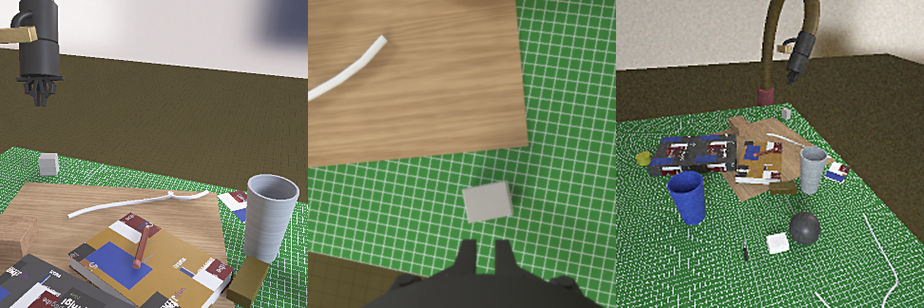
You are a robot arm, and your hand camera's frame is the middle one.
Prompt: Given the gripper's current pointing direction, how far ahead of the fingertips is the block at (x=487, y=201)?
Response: 95 millimetres from the fingertips.

